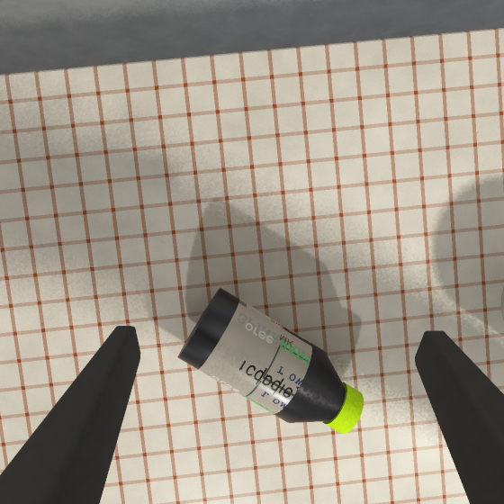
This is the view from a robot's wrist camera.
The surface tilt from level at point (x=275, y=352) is 33 degrees.
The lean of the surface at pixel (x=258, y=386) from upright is 71 degrees.
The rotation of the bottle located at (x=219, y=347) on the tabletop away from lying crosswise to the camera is 32 degrees.
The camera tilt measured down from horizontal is 86 degrees.
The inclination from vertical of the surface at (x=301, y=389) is 82 degrees.
